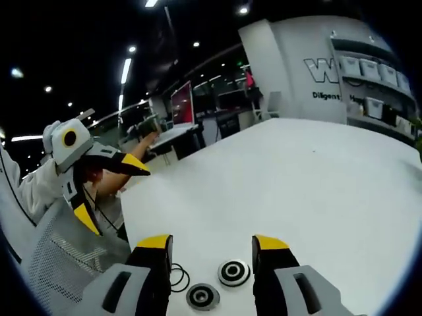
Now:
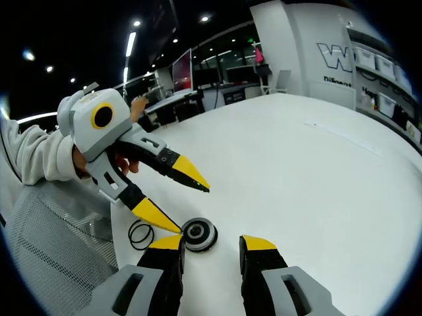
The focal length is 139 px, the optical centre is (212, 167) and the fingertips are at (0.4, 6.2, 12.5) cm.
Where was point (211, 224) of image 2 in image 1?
[244, 262]
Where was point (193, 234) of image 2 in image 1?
[230, 272]
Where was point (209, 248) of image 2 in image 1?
[244, 283]
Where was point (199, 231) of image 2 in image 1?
[236, 270]
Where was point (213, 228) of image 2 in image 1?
[247, 266]
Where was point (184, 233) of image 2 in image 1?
[222, 272]
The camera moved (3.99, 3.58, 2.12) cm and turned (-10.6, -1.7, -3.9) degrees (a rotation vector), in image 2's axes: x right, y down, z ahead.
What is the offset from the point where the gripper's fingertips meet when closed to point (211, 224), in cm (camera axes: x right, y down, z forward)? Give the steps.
In image 1: (244, 262)
Lens distortion: too large to triangulate
Depth ≈ 14.8 cm
Right of the camera ≈ -0.2 cm
Down from the camera ≈ 6.4 cm
Offset = (right, down, depth) - fingertips = (-0.2, 6.4, 14.8) - (0.4, 6.2, 12.5) = (-0.6, 0.2, 2.3) cm
Would closing now pinch that exact spot? no
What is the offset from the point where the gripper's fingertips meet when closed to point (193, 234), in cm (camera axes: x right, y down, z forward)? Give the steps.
In image 1: (230, 272)
Lens distortion: too large to triangulate
Depth ≈ 14.0 cm
Right of the camera ≈ -2.1 cm
Down from the camera ≈ 7.4 cm
Offset = (right, down, depth) - fingertips = (-2.1, 7.4, 14.0) - (0.4, 6.2, 12.5) = (-2.5, 1.2, 1.5) cm
Would closing now pinch that exact spot? maybe
